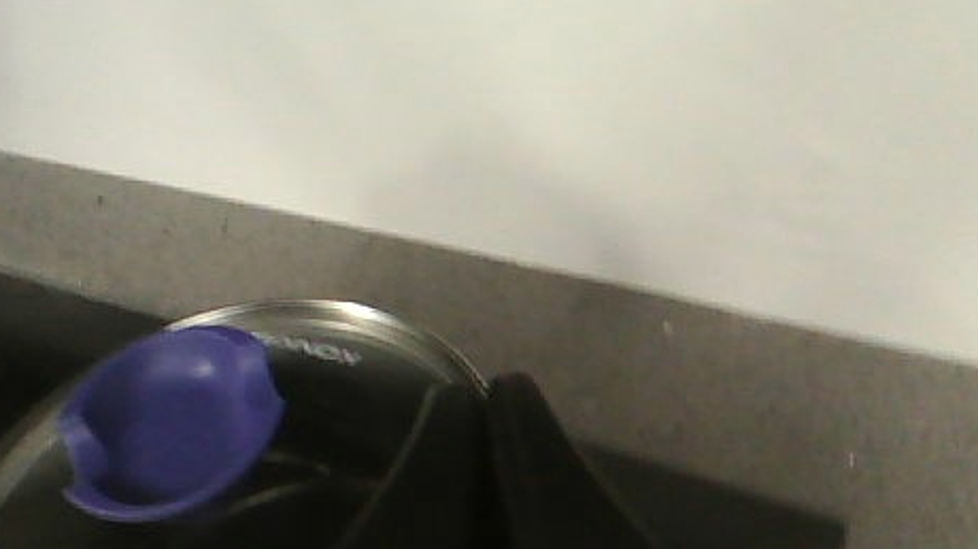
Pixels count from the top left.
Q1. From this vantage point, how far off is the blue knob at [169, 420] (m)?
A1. 0.282 m, roughly.

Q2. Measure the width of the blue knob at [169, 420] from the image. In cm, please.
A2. 5.8 cm, roughly.

